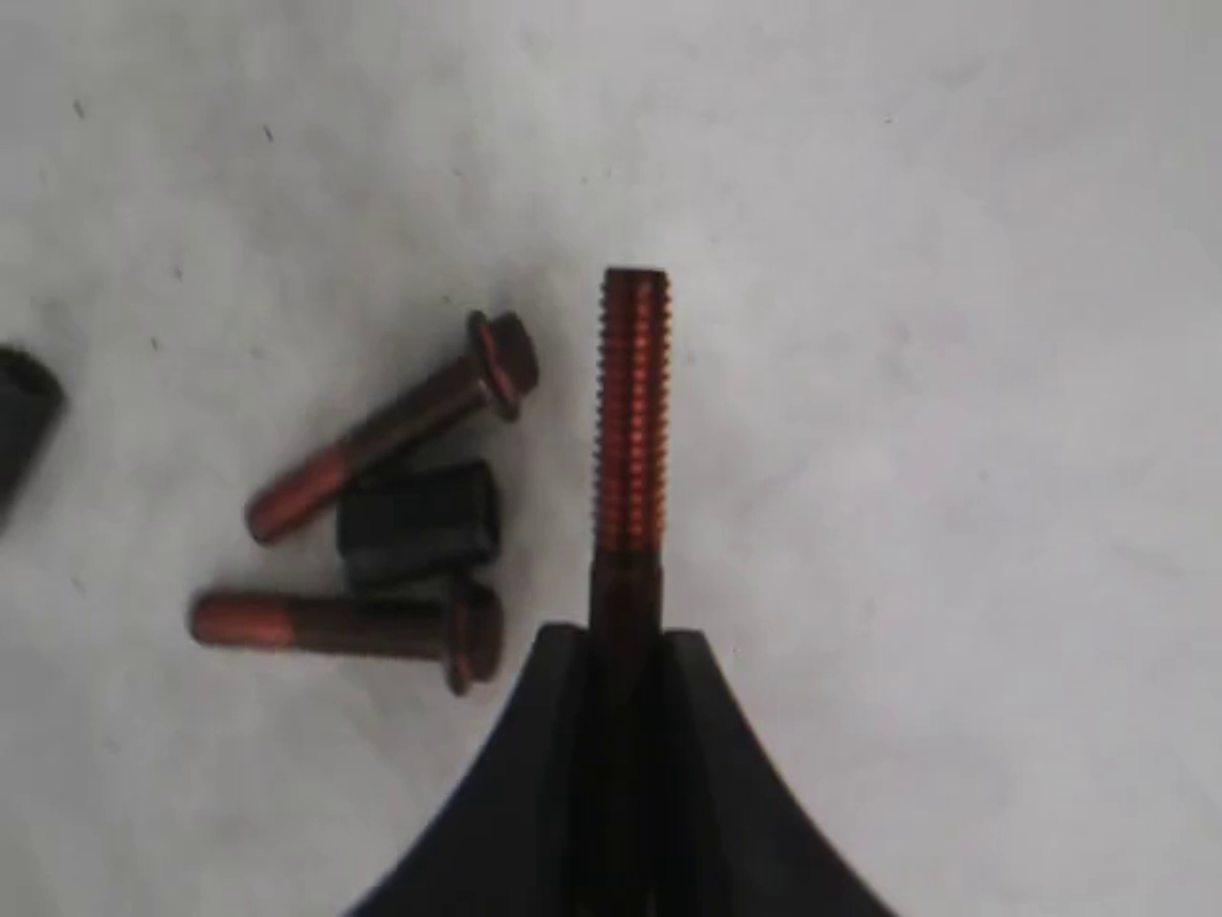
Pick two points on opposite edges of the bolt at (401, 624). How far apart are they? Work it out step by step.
Actual span ≈ 7.3 cm
Edge pixels: (223, 590), (501, 644)
Apparent span = √((501 - 223)² + (644 - 590)²) = 283 px
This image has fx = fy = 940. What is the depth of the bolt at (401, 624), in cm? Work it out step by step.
Distance from the camera = focal length × actual span / apparent span = 940 × 7.3 / 283 = 24.2 cm
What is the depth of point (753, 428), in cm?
23.3
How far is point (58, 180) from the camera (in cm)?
24.3
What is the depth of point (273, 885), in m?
0.248
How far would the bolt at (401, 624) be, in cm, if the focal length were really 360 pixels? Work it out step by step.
Distance from the camera = focal length × actual span / apparent span = 360 × 7.3 / 283 = 9.3 cm
